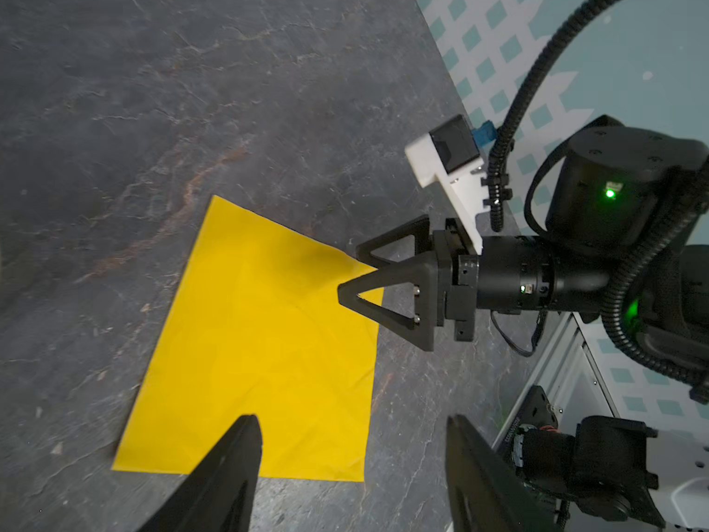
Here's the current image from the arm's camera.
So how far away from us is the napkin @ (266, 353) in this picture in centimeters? 27.3
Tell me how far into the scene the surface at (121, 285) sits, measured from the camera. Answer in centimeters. 22.6
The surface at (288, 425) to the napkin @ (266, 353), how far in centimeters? 6.0
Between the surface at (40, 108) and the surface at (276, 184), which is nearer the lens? surface at (40, 108)
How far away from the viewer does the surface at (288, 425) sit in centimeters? 27.1
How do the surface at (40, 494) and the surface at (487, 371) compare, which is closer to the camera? surface at (40, 494)
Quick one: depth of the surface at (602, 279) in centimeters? 21.9
